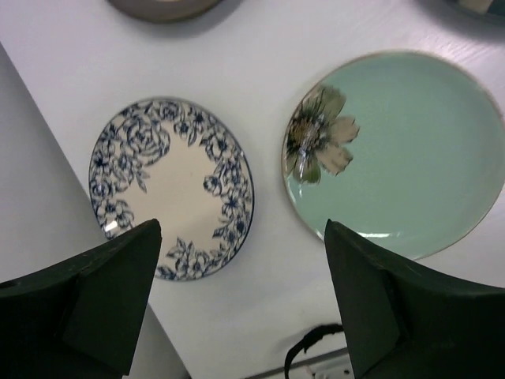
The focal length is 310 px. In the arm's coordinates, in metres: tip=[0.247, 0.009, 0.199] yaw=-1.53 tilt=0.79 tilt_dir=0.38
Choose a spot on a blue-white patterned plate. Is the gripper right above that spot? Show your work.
Blue-white patterned plate: pixel (167, 163)
Going straight down, the gripper lands at: (304, 183)
Gap right in the image ≈ -0.163 m
Gap up in the image ≈ 0.020 m
Image right, in the arm's axes = (cos(yaw), sin(yaw)) = (cos(-1.53), sin(-1.53)) = (0.041, -0.999)
Image up, in the arm's axes = (-sin(yaw), cos(yaw)) = (0.999, 0.041)
Move = gap right × image right + gap up × image up = -0.163 × (0.041, -0.999) + 0.020 × (0.999, 0.041) = (0.013, 0.164) m
Target = tip + move = (0.247, 0.009) + (0.013, 0.164) = (0.260, 0.173) m
Length of the move = √(0.013² + 0.164²) = 0.165 m
Lined up (within 0.02 m)? 0.165 ≥ 0.02, so no
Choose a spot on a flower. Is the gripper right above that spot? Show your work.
Flower: pixel (316, 136)
Going straight down, the gripper lands at: (304, 183)
Gap right in the image ≈ 0.012 m
Gap up in the image ≈ 0.050 m
Image right, in the arm's axes = (cos(yaw), sin(yaw)) = (cos(-1.53), sin(-1.53)) = (0.041, -0.999)
Image up, in the arm's axes = (-sin(yaw), cos(yaw)) = (0.999, 0.041)
Move = gap right × image right + gap up × image up = 0.012 × (0.041, -0.999) + 0.050 × (0.999, 0.041) = (0.050, -0.010) m
Target = tip + move = (0.247, 0.009) + (0.050, -0.010) = (0.297, -0.001) m
Length of the move = √(0.050² + (-0.010)²) = 0.051 m
Lined up (within 0.02 m)? 0.051 ≥ 0.02, so no
